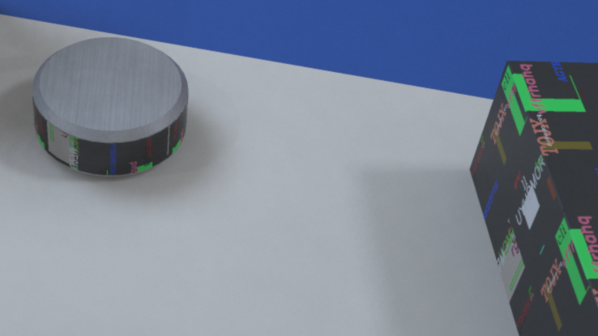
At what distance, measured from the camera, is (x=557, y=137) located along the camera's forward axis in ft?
1.700

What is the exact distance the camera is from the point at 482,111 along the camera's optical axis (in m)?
0.654

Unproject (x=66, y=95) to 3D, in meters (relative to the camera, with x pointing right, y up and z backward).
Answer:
(-0.125, 0.039, -0.568)

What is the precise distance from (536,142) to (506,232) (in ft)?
0.203

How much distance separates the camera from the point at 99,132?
21.77 inches

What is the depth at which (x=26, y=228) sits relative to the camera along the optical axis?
54.6cm

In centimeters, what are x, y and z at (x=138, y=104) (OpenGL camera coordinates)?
(-8.7, 3.5, -57.0)

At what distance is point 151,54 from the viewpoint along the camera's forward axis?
59.9 cm

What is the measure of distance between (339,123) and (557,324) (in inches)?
7.79

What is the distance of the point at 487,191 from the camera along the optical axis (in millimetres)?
585

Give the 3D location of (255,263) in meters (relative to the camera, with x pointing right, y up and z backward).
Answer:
(-0.023, -0.050, -0.549)

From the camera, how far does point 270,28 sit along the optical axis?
2.254ft

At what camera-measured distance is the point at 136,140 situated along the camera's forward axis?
55.8 cm

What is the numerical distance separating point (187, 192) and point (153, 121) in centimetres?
4.4

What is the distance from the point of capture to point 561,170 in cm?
50.2

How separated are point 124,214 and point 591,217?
240 millimetres

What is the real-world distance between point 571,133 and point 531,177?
0.096 feet

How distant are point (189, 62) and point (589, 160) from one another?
26.0 cm
